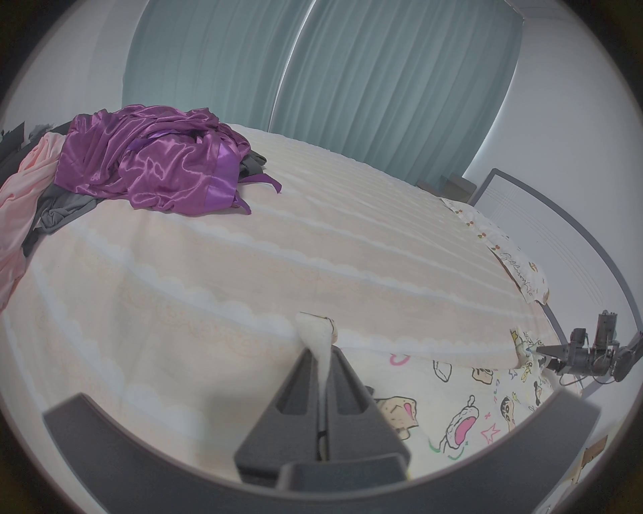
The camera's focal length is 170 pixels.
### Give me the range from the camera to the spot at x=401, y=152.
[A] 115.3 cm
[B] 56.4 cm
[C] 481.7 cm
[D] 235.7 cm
[A]

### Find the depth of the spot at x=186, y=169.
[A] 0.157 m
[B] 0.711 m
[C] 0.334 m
[A]

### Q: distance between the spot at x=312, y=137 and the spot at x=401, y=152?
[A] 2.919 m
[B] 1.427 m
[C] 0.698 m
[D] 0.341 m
[C]

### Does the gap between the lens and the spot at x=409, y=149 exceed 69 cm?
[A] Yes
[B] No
[A]

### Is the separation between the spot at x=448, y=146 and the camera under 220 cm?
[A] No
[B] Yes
[B]

